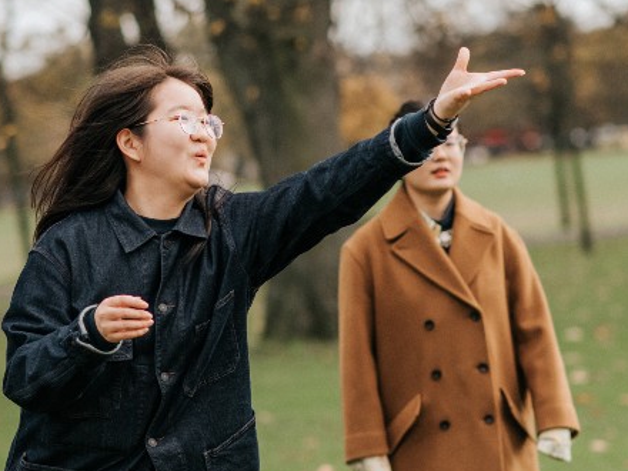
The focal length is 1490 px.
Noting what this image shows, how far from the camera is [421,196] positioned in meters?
5.07

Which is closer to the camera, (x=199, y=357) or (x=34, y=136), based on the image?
(x=199, y=357)

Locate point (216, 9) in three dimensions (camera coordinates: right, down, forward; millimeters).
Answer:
(-923, -2137, 14001)

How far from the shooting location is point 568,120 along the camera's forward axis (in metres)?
29.2

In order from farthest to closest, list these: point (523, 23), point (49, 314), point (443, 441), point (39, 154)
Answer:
point (39, 154), point (523, 23), point (443, 441), point (49, 314)

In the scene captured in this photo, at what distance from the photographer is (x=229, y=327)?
3.52m

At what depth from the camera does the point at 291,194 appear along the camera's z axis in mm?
3496

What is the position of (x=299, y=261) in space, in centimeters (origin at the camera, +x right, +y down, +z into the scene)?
(-16, 28, 1569)

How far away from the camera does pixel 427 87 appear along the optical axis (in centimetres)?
2988

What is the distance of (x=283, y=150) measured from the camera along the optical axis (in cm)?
1534

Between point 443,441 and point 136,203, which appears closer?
point 136,203

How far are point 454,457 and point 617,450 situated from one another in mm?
5039

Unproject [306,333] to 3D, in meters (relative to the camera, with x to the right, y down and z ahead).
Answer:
(-0.09, 1.05, 16.03)

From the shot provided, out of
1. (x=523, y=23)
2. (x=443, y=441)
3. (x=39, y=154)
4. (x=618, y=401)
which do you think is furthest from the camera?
(x=39, y=154)

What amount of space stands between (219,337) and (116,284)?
0.89ft

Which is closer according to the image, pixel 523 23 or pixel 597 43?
pixel 523 23

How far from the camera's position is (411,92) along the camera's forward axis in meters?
36.6

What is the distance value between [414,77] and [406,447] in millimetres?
24114

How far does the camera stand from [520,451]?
4943mm

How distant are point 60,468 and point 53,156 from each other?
813mm

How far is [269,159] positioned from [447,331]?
437 inches

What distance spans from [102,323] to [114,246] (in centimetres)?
43

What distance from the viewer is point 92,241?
11.3 feet
